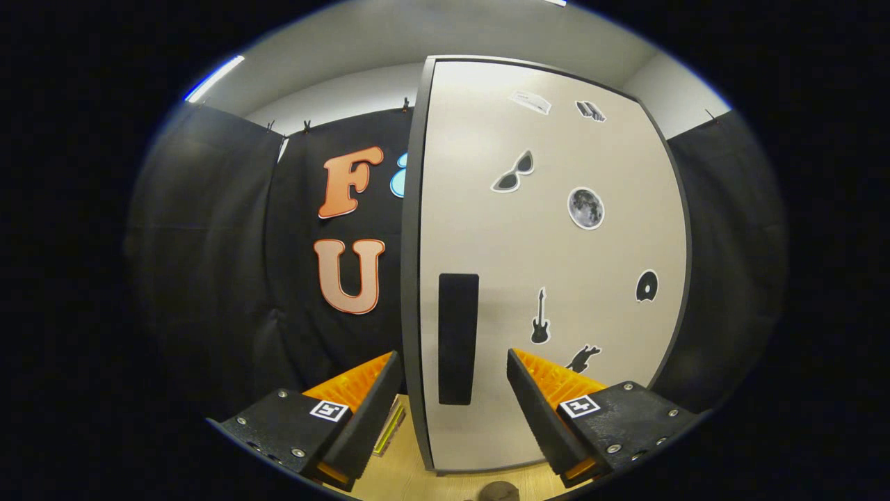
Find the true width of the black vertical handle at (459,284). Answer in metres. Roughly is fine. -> 0.03 metres.
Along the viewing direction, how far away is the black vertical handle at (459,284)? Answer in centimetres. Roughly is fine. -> 17 centimetres.
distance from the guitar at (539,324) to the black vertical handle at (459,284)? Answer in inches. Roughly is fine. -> 4 inches.
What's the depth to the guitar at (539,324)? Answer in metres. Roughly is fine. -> 0.20 metres.
